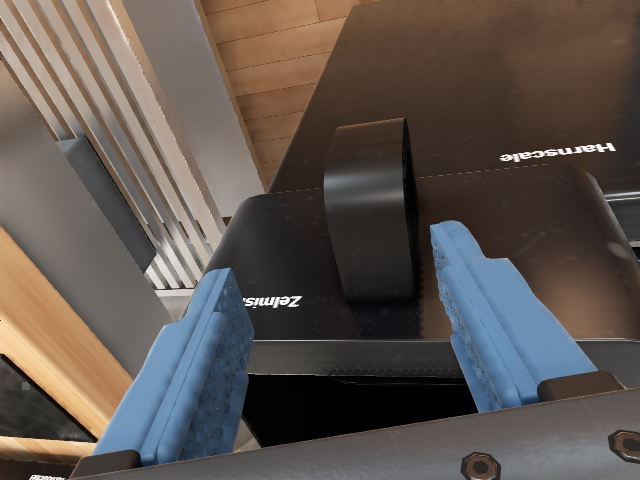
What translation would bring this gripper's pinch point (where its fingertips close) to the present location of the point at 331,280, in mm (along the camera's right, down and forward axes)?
(1, 9, 98)

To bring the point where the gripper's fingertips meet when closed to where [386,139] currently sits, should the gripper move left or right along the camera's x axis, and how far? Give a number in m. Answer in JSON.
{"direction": "right", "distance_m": 0.026}

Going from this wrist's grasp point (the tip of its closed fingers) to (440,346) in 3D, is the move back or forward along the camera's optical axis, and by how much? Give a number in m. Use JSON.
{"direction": "forward", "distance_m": 0.053}

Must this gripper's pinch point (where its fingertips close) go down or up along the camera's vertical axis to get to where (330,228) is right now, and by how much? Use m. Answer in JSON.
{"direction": "up", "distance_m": 0.020}

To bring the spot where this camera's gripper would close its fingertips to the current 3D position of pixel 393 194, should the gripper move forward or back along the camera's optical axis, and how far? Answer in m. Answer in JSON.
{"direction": "forward", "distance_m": 0.043}

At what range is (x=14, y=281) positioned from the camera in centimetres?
46.2

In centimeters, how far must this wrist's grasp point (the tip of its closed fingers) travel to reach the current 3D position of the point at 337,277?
9.9

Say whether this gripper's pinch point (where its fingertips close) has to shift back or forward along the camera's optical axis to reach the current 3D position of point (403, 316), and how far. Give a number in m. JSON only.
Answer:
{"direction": "forward", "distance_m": 0.066}

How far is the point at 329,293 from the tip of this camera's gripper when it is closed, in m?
0.09

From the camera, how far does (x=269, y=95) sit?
122.8 cm

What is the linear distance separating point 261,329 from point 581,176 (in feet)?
0.71

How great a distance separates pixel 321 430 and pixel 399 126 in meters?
0.33

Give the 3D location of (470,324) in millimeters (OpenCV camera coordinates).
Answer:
(33, 18, 97)

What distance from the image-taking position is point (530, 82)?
0.50m

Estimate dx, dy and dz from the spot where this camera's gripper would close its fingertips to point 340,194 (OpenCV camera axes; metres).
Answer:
(0.004, -0.035, 0.050)

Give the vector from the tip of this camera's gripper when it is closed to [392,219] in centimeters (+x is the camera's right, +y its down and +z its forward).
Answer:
(2.7, -2.3, 4.6)

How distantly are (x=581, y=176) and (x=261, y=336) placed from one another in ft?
0.71

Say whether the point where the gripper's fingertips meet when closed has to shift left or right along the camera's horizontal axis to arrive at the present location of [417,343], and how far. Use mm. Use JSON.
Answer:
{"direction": "right", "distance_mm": 40}

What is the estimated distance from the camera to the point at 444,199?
0.28 metres

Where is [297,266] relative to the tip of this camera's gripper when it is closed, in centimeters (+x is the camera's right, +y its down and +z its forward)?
(-1.9, 0.2, 11.4)
